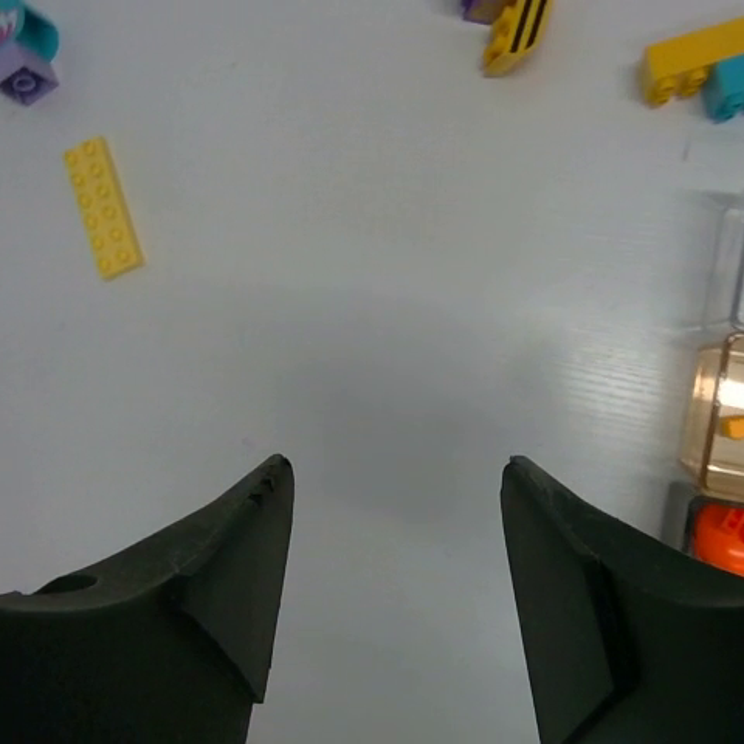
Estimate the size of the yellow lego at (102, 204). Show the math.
Physical span ≈ 9.5 cm
Opposite edges: (83, 143), (123, 272)
Span in the image = √((123 - 83)² + (272 - 143)²) = 135 px
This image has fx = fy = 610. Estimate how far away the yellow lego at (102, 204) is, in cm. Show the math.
Distance from the camera = focal length · physical span / span in the image = 610 · 9.5 / 135 = 42.9 cm
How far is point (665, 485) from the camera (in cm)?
35.4
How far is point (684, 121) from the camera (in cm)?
34.9
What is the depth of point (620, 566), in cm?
8.0
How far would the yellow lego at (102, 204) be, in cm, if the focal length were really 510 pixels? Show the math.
Distance from the camera = focal length · physical span / span in the image = 510 · 9.5 / 135 = 35.9 cm
